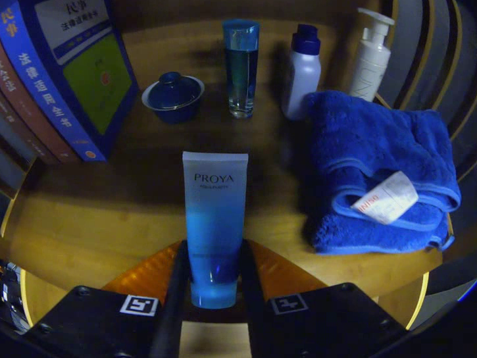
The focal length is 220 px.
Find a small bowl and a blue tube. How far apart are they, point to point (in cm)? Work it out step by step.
Small bowl: pixel (171, 97), depth ~ 22.9 cm
Blue tube: pixel (214, 170), depth ~ 11.5 cm
Offset across the image ~ 9.9 cm
Depth offset = 22.9 - 11.5 = 11.4 cm
Distance = sqrt(offset across the image**2 + depth offset**2) = sqrt(9.9**2 + 11.4**2) = 15.1 cm
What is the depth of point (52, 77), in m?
0.137
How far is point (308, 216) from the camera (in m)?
0.177
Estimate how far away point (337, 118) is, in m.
0.148
